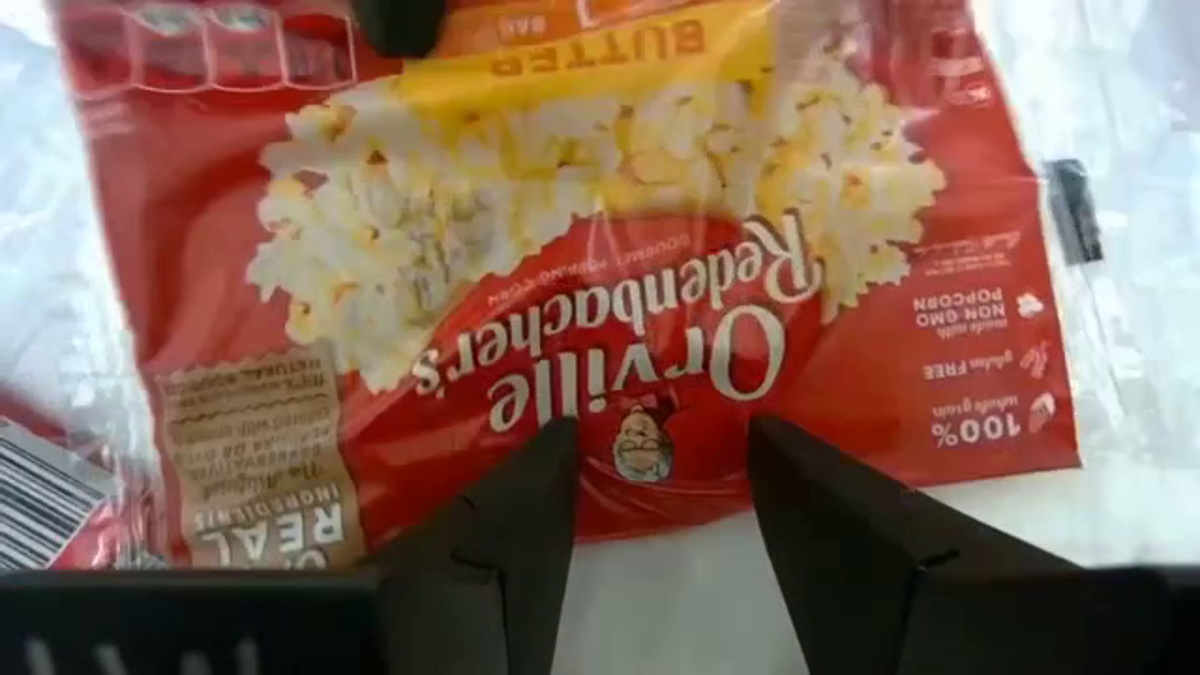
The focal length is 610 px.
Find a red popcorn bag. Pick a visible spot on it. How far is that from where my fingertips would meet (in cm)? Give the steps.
Where the fingertips would meet: at (661, 450), depth ≈ 11.0 cm
Red popcorn bag: at (664, 224), depth ≈ 11.3 cm
Ahead = object depth − fingertip depth = 11.3 − 11.0 = 0.3 cm
Right of the fingertips ≈ 0.1 cm
Down from the fingertips ≈ -4.1 cm
Distance = √(ahead² + right² + down²) = √(0.3² + 0.1² + (-4.1)²) = 4.1 cm
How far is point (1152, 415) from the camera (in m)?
0.131
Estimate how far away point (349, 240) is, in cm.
10.8
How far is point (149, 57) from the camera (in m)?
0.106
